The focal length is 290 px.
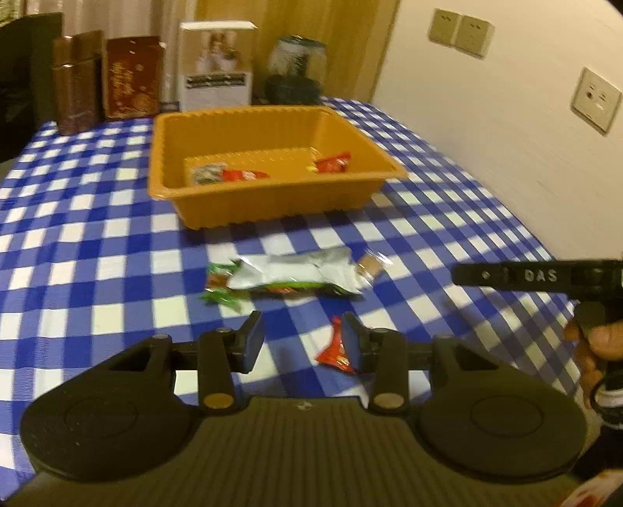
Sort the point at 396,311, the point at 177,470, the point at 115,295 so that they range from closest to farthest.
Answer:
the point at 177,470
the point at 115,295
the point at 396,311

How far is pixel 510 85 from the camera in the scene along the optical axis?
1.278ft

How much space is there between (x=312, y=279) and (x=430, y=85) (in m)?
0.605

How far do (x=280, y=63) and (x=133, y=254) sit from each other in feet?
1.573

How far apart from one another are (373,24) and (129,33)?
1.127 metres

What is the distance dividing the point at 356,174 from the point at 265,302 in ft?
0.512

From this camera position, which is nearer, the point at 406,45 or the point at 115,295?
the point at 115,295

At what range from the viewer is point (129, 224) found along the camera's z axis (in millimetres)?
268

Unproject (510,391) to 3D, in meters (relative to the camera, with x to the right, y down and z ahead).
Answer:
(0.052, 0.036, 0.052)

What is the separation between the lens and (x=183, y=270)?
0.245 metres

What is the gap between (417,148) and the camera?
0.574m

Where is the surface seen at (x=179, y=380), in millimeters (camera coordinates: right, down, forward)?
(-85, 92, 172)

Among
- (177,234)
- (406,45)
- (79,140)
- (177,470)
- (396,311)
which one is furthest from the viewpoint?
(406,45)

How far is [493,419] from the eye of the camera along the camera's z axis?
0.149 feet

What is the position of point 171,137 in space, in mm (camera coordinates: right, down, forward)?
(-182, -151, 352)

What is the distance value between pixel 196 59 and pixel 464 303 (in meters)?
0.543

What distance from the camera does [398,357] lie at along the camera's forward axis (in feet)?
0.260

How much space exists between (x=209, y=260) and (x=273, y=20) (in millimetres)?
575

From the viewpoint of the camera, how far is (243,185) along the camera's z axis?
0.242m

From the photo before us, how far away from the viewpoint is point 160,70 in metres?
0.413

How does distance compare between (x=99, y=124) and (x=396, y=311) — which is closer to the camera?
(x=396, y=311)

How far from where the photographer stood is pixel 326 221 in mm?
329

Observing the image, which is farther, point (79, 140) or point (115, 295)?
point (79, 140)
